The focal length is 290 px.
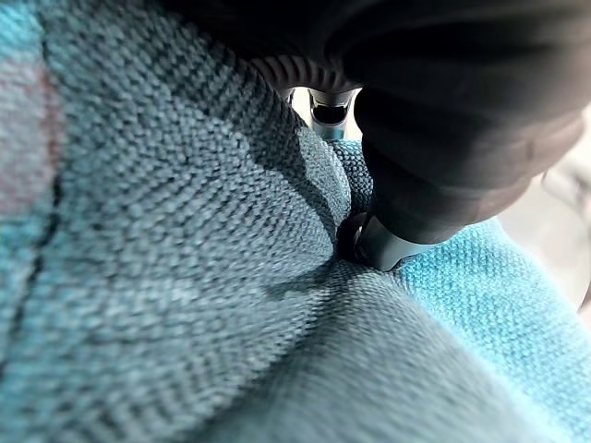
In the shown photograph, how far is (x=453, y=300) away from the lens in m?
0.093

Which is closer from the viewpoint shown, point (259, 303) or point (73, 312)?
point (73, 312)

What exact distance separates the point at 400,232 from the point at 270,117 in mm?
42

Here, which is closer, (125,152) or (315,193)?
(125,152)

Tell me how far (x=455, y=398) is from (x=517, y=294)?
0.172 feet

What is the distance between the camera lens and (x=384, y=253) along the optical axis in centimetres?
8.5

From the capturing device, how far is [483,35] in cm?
3.9

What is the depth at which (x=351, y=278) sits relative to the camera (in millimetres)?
85

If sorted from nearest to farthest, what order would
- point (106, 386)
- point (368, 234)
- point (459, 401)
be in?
point (106, 386) → point (459, 401) → point (368, 234)

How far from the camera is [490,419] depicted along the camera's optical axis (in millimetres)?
60

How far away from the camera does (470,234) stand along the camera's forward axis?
0.105 meters

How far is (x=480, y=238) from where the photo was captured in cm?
10.5

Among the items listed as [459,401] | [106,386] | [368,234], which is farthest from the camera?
[368,234]

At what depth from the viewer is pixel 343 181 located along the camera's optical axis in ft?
0.337

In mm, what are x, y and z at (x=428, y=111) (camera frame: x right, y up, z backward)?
(22, 22, -49)

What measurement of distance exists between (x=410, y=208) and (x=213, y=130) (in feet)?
0.149

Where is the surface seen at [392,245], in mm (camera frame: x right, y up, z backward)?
(25, -2, -80)

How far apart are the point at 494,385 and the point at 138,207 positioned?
0.089 m

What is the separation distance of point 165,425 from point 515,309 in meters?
0.101

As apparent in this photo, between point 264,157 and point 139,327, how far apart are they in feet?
0.136

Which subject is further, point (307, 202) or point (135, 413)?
point (307, 202)

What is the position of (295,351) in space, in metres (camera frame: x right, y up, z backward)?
(-0.001, -0.026, -0.066)

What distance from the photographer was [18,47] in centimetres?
3.9
